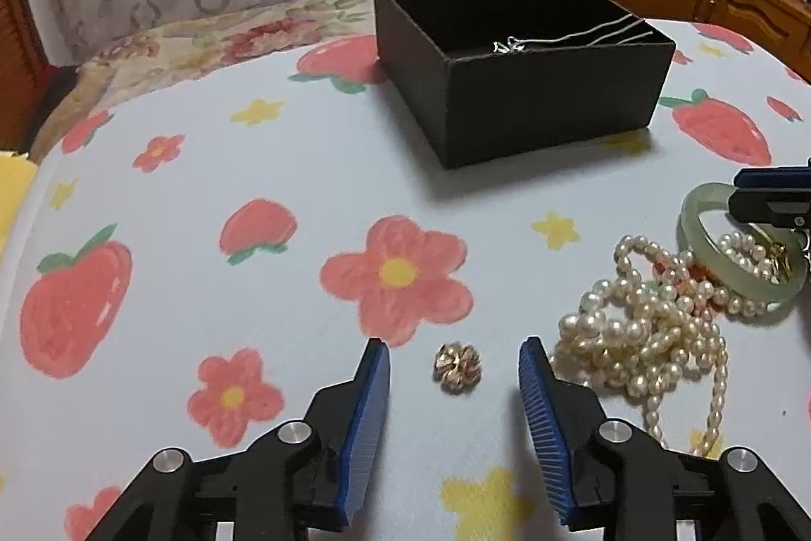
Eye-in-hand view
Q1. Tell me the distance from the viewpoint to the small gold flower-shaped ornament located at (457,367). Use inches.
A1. I'd estimate 5.3 in.

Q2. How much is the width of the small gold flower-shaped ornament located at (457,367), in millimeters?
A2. roughly 16 mm

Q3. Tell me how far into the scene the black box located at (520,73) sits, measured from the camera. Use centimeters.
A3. The depth is 16.9 cm.

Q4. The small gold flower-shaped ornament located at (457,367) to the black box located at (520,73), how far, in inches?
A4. Looks like 4.6 in.

